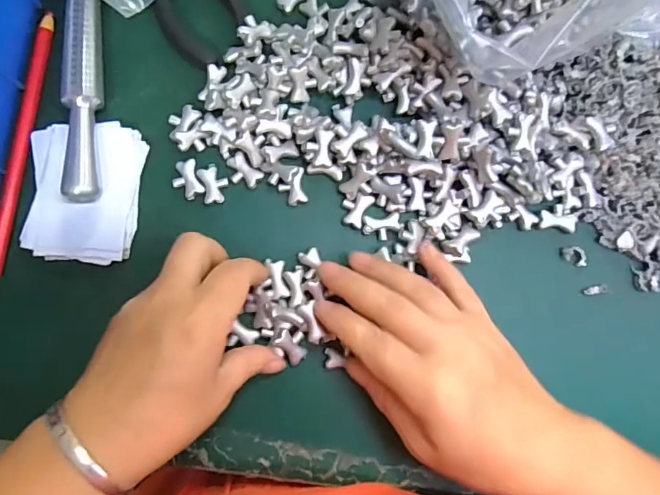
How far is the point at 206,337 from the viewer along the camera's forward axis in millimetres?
224

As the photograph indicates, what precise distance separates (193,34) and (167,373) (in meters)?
0.217

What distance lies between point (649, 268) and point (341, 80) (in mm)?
230

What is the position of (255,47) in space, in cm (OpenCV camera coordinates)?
(-4.7, -12.6, 29.4)

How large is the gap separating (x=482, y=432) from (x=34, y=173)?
11.47 inches

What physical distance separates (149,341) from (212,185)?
4.43 inches

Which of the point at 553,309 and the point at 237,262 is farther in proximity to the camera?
the point at 553,309

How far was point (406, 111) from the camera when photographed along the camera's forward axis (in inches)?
12.14

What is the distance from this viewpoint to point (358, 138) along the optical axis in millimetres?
292

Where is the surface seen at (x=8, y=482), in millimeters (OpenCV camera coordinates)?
(-138, 100, 198)

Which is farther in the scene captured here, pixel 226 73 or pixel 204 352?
pixel 226 73

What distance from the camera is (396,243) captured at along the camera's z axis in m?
0.304

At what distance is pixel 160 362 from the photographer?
0.703 ft

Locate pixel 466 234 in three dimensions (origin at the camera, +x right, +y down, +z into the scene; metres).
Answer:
(0.085, -0.008, 0.306)

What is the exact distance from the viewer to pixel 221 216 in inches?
11.67

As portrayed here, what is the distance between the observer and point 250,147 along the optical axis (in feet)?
0.960

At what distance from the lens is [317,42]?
1.005ft

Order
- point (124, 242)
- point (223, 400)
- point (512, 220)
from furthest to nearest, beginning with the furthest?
point (512, 220) → point (124, 242) → point (223, 400)

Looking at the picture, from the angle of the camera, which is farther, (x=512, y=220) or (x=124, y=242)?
(x=512, y=220)

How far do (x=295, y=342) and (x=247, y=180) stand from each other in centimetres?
10.4

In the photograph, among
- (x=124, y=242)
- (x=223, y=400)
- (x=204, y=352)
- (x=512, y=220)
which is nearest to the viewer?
(x=204, y=352)

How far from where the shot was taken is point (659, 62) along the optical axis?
0.305m

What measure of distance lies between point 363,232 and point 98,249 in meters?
0.163
